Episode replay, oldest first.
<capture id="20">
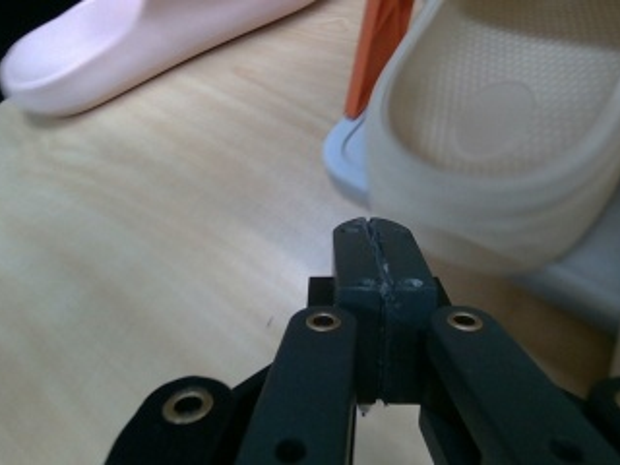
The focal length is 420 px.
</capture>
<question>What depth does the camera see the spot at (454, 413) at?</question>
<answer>roughly 6.7 cm</answer>
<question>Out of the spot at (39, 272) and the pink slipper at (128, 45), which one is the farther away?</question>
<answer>the pink slipper at (128, 45)</answer>
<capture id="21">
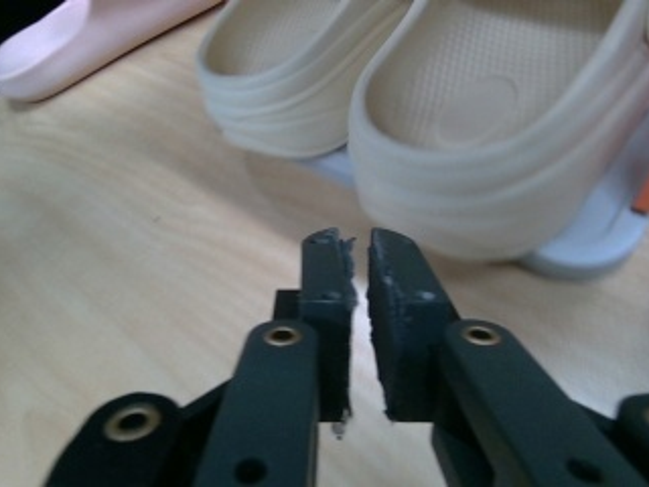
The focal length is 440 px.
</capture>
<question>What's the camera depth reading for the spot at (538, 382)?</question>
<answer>roughly 6.0 cm</answer>
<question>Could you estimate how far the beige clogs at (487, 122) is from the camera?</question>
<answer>roughly 16.1 cm</answer>
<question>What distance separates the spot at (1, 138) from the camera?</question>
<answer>roughly 35.8 cm</answer>
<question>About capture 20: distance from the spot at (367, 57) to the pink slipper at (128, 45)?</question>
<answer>roughly 17.1 cm</answer>
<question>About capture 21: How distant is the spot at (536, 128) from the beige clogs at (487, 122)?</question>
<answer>roughly 3.9 cm</answer>
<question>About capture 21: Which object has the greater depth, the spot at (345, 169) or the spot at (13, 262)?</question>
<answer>the spot at (13, 262)</answer>
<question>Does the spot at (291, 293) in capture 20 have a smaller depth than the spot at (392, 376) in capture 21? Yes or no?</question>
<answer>no</answer>
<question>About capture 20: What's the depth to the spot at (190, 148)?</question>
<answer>roughly 24.5 cm</answer>
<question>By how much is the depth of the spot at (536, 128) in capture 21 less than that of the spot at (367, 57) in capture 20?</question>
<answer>6.2 cm</answer>
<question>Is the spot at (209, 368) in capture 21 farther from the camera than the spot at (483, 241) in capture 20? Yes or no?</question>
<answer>yes</answer>
